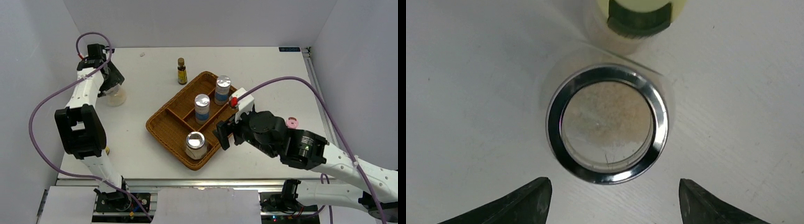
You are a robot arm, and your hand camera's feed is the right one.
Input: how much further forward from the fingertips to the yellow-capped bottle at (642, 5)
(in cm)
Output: In the gripper's forward direction, the gap from the tips to the yellow-capped bottle at (642, 5) measures 5.7 centimeters.
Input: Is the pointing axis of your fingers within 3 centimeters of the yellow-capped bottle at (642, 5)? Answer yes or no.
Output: No.
